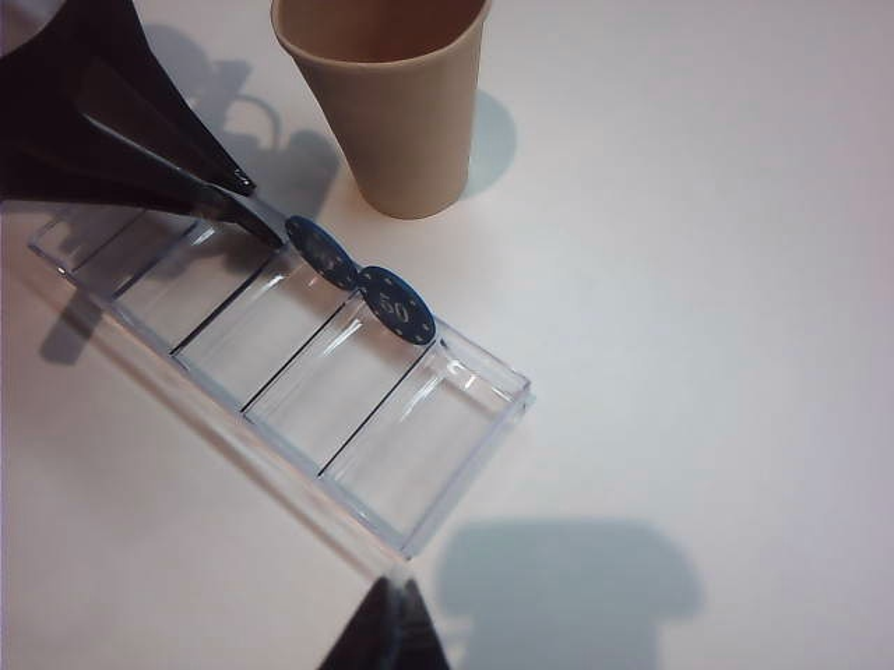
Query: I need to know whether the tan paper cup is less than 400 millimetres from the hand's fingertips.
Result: Yes
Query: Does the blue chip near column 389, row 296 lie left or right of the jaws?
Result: Left
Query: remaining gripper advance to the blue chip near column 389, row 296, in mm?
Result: 150 millimetres
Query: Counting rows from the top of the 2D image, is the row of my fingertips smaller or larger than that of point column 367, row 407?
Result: Larger
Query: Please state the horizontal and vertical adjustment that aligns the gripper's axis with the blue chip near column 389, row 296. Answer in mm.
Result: 19 millimetres to the left, 32 millimetres down
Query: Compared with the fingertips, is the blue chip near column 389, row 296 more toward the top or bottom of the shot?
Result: Top
